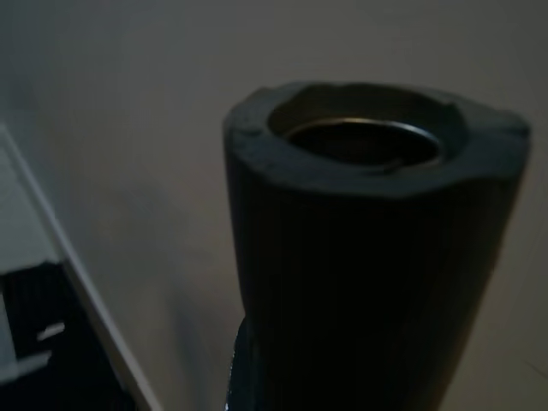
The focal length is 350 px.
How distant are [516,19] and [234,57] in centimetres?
22.7

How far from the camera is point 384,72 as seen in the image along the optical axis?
0.768 ft

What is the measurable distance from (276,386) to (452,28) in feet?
0.705

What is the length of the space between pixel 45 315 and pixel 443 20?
3.037 ft

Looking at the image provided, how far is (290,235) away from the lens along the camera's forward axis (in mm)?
86

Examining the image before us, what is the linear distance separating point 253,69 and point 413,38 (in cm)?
14.7

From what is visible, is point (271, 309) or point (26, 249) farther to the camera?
point (26, 249)

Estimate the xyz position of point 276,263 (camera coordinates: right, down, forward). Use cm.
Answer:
(0.0, 1.5, 8.9)

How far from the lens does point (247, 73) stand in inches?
12.70

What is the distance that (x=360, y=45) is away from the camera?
243 mm

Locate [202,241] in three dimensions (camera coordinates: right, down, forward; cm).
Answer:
(-8.9, 4.6, 42.5)

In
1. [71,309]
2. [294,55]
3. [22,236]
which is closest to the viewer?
[294,55]

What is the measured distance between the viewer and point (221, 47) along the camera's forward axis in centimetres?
34.2

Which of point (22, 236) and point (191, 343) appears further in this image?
point (22, 236)

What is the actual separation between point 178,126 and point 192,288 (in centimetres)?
21.1

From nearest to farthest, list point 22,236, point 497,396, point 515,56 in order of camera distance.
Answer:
point 515,56 < point 497,396 < point 22,236

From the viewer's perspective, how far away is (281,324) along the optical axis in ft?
0.289

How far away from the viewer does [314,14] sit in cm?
26.2

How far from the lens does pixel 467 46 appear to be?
0.653 ft

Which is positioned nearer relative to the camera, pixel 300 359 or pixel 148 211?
pixel 300 359

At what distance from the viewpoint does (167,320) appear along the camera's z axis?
532mm

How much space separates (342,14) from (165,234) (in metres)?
0.361

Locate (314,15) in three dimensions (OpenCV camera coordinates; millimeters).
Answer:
(30, -142, 263)
